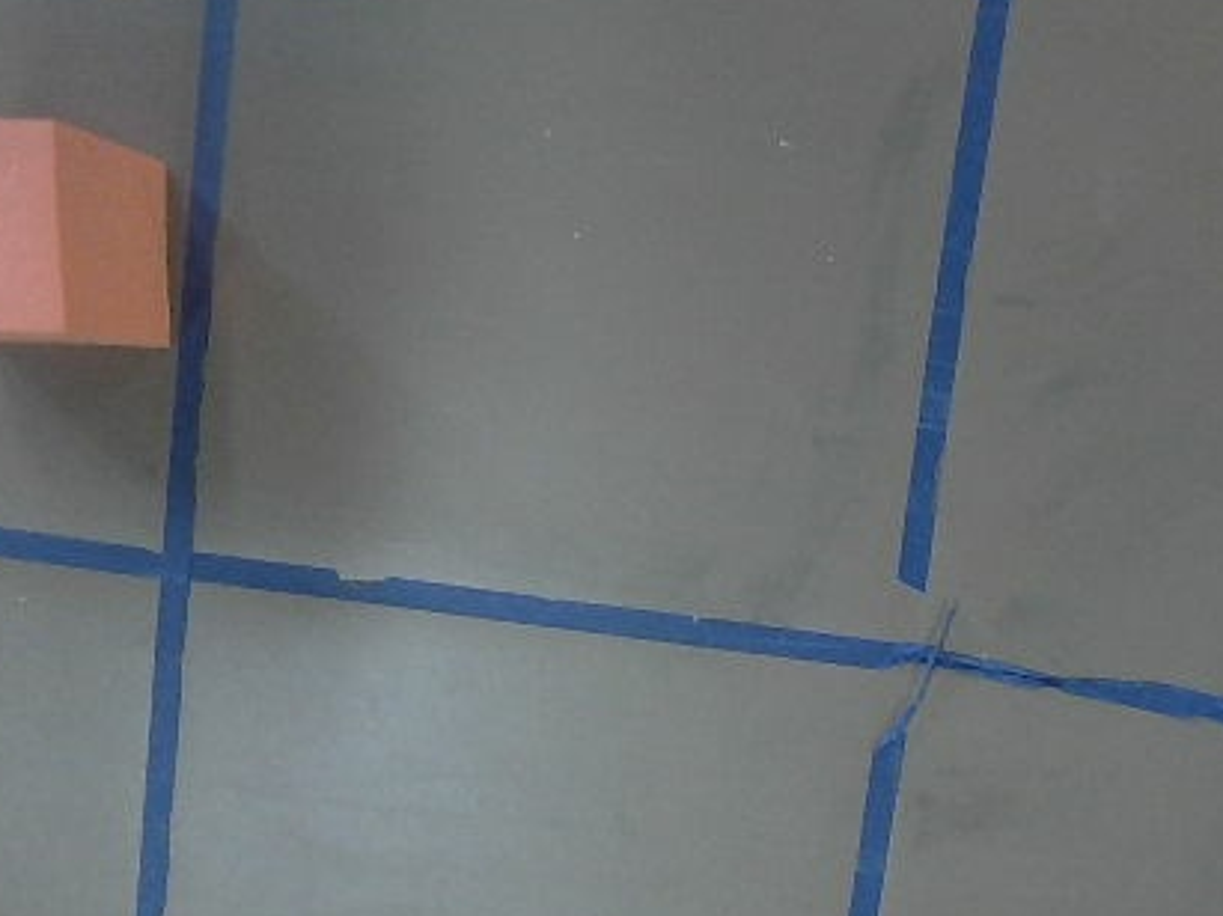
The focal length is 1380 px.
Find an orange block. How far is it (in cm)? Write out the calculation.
Location: (1, 227)
Edge pixels: (11, 340), (17, 120)
Size in the image = sqrt((17 - 11)**2 + (340 - 120)**2) = 220 px
Physical size ~ 6.1 cm
Depth = focal length * physical size / size in the image = 1380 * 6.1 / 220 = 38.3 cm
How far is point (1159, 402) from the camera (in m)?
0.447
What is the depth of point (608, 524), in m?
0.458
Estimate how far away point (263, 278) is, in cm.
44.9
